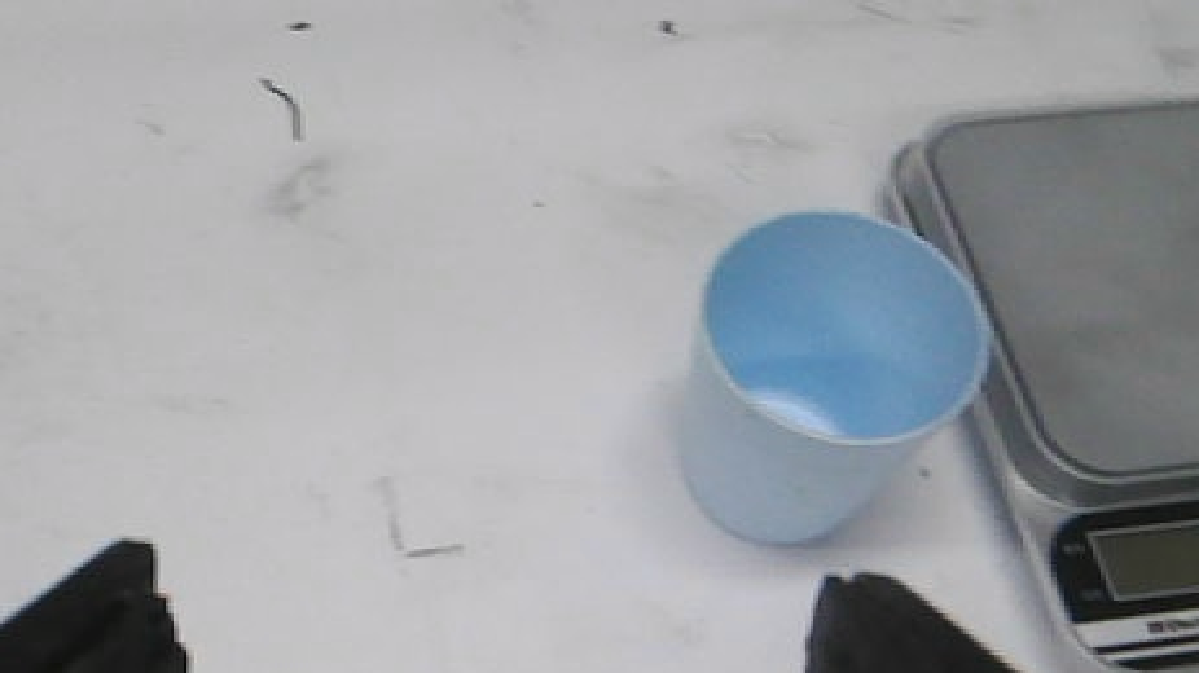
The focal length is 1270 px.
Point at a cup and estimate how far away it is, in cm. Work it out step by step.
Location: (842, 337)
Edge pixels: (689, 480), (929, 247)
Size in pixels = sqrt((929 - 689)**2 + (480 - 247)**2) = 334 px
Physical size ~ 9.7 cm
Distance from the camera = focal length * physical size / size in pixels = 1270 * 9.7 / 334 = 36.9 cm
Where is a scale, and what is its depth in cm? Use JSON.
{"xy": [1153, 247], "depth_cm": 41.1}
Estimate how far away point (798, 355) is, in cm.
40.3
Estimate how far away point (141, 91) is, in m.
0.48
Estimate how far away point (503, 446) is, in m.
0.40
